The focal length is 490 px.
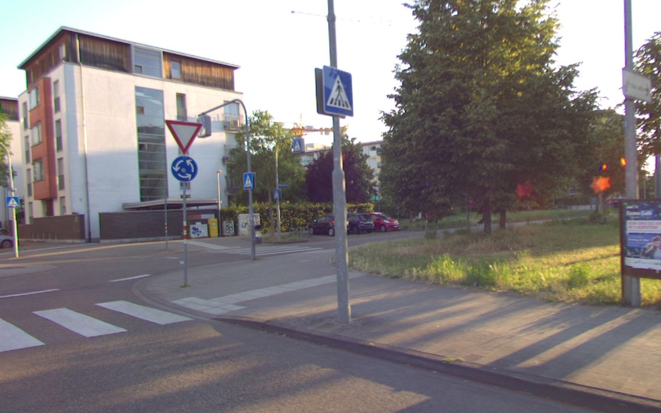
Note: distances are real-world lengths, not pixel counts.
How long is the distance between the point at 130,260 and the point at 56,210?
63.4ft

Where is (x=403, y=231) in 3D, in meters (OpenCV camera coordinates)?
(5.86, 1.91, 38.64)

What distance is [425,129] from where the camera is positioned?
1464cm

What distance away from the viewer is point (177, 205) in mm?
34397

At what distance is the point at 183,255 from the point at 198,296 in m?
16.1

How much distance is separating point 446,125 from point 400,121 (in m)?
1.56

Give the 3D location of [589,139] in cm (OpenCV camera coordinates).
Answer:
(797, -200, 1458)

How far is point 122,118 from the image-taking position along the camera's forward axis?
39.2 metres

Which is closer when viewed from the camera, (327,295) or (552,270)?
(327,295)

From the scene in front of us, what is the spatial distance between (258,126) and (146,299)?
21.3 meters

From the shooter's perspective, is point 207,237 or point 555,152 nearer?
point 555,152

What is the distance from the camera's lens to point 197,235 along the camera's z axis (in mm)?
34227

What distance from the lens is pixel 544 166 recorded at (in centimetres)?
1531

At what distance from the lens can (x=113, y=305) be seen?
982 cm

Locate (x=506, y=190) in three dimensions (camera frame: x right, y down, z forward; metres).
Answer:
(5.97, -0.53, 16.24)

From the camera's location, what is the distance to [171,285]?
40.9 ft

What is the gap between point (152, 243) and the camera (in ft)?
106

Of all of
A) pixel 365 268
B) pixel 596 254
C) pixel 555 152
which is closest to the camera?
pixel 365 268

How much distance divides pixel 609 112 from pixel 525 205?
3837mm

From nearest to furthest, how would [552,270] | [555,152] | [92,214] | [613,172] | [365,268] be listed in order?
[552,270] → [365,268] → [555,152] → [613,172] → [92,214]

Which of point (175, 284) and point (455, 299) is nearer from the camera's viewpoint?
point (455, 299)

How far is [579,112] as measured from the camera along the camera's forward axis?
50.3 feet

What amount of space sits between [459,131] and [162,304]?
1045 cm
